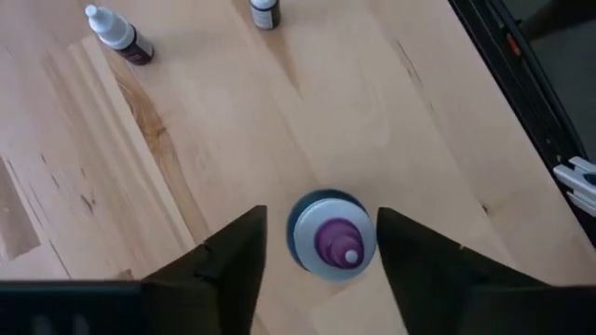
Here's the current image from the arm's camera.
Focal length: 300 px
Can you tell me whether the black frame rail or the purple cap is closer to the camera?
the purple cap

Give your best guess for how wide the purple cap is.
1.5 centimeters

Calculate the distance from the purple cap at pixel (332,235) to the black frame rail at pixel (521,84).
19.4 centimeters

